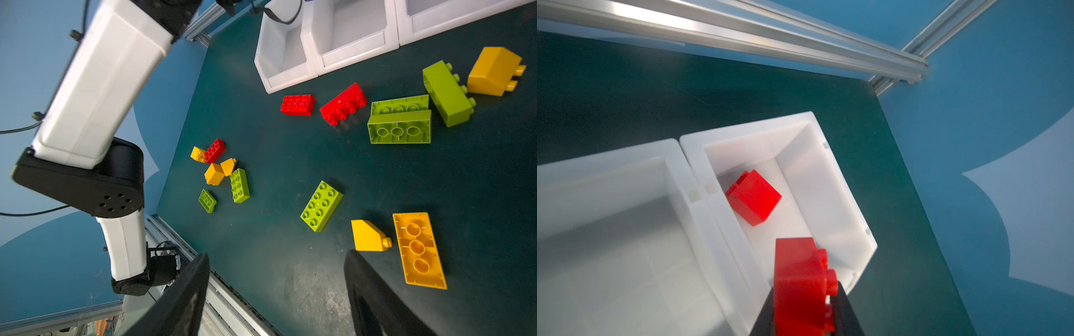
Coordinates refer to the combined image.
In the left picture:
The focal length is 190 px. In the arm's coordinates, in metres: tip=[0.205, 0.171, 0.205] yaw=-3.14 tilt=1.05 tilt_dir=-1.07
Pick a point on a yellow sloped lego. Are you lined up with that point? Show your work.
Yellow sloped lego: at (368, 236)
Going straight down, the gripper lands at: (373, 258)
Gap right in the picture ≈ 0.005 m (measured parallel to the ground, though from here the point appears left of the landing spot)
Gap up in the picture ≈ 0.022 m
Picture right, in the arm's axes = (cos(yaw), sin(yaw)) = (cos(-3.14), sin(-3.14)) = (-1.000, -0.002)
Picture up, in the arm's axes = (-sin(yaw), cos(yaw)) = (0.002, -1.000)
Move = gap right × picture right + gap up × picture up = 0.005 × (-1.000, -0.002) + 0.022 × (0.002, -1.000) = (-0.005, -0.022) m
New position = tip + move = (0.205, 0.171) + (-0.005, -0.022) = (0.200, 0.149) m
Distance to move = √((-0.005)² + (-0.022)²) = 0.023 m
Lined up (within 0.02 m)? 0.023 ≥ 0.02, so no
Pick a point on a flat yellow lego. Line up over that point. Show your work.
Flat yellow lego: at (419, 250)
Going straight down, the gripper lands at: (373, 258)
Gap right in the picture ≈ 0.048 m
Gap up in the picture ≈ 0.009 m
Picture right, in the arm's axes = (cos(yaw), sin(yaw)) = (cos(-3.14), sin(-3.14)) = (-1.000, -0.002)
Picture up, in the arm's axes = (-sin(yaw), cos(yaw)) = (0.002, -1.000)
Move = gap right × picture right + gap up × picture up = 0.048 × (-1.000, -0.002) + 0.009 × (0.002, -1.000) = (-0.048, -0.009) m
New position = tip + move = (0.205, 0.171) + (-0.048, -0.009) = (0.157, 0.162) m
Distance to move = √((-0.048)² + (-0.009)²) = 0.049 m
Lined up to begin with (within 0.02 m)? 0.049 ≥ 0.02, so no
